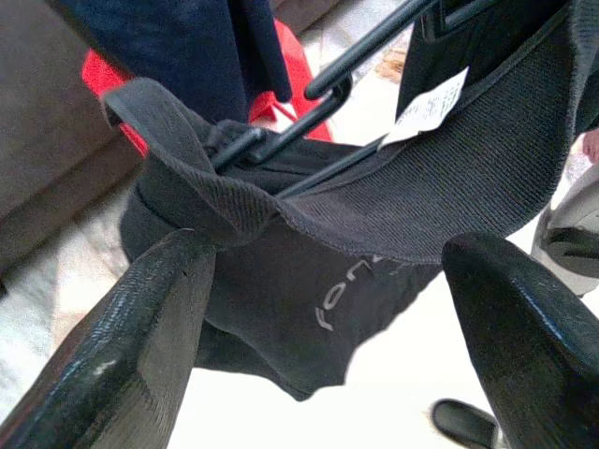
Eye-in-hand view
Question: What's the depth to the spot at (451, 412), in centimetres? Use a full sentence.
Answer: In camera coordinates, the spot at (451, 412) has a depth of 63.6 cm.

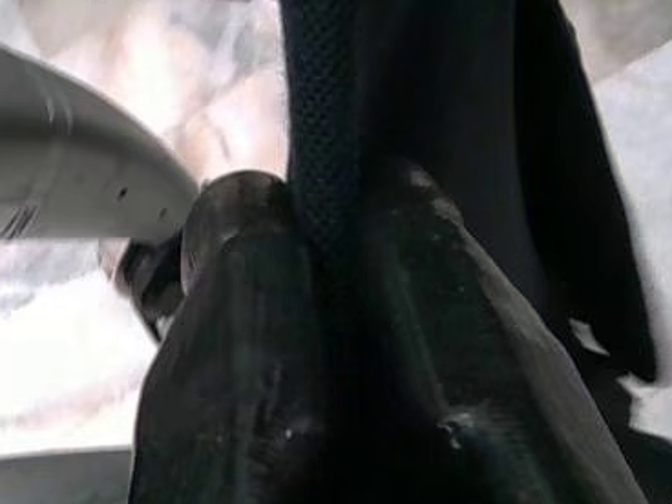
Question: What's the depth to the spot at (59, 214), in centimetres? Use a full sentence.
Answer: In camera coordinates, the spot at (59, 214) has a depth of 36.4 cm.

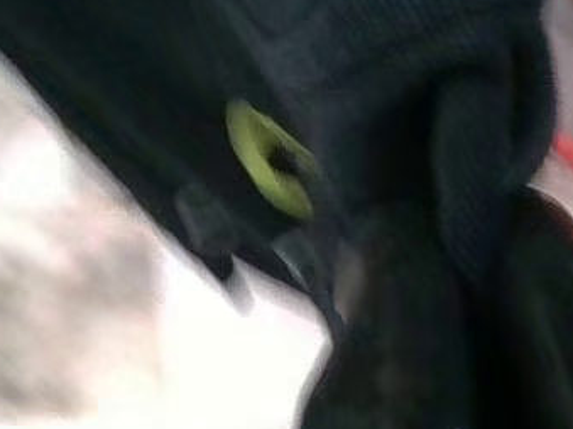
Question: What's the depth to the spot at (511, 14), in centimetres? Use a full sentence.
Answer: In camera coordinates, the spot at (511, 14) has a depth of 6.5 cm.

